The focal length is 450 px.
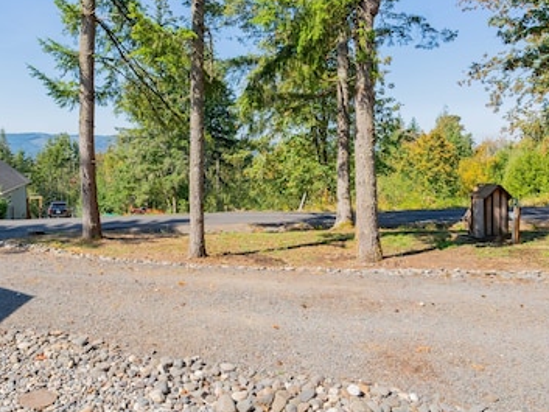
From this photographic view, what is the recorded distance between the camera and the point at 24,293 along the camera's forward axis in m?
5.34

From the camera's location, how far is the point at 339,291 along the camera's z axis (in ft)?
20.0

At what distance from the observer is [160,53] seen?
25.2 feet

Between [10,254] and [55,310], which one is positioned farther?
[10,254]

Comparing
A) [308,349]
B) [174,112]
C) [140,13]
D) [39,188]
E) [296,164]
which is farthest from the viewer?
[39,188]

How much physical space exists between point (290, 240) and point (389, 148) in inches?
399

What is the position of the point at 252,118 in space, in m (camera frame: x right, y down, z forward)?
(-0.65, -2.45, 12.44)

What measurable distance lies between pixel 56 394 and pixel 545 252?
842cm

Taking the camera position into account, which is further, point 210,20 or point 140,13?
point 210,20

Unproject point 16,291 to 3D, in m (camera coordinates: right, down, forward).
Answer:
(-3.30, 1.10, 5.39)

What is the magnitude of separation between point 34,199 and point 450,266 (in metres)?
32.4

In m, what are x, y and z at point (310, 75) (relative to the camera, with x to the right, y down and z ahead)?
(0.62, -2.43, 8.32)

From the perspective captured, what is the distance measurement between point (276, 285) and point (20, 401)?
379cm

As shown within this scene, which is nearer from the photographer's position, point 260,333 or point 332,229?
point 260,333

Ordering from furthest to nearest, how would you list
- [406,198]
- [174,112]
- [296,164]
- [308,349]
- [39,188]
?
[39,188], [406,198], [296,164], [174,112], [308,349]

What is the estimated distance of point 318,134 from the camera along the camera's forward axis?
15.7 m

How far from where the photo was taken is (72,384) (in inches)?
128

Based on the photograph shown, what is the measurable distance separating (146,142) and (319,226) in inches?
637

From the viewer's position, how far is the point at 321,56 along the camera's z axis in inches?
313

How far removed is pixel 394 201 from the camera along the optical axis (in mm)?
30224

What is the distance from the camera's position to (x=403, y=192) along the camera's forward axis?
33500 mm

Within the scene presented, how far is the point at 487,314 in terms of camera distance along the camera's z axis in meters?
5.33

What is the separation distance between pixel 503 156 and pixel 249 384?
35.8 m
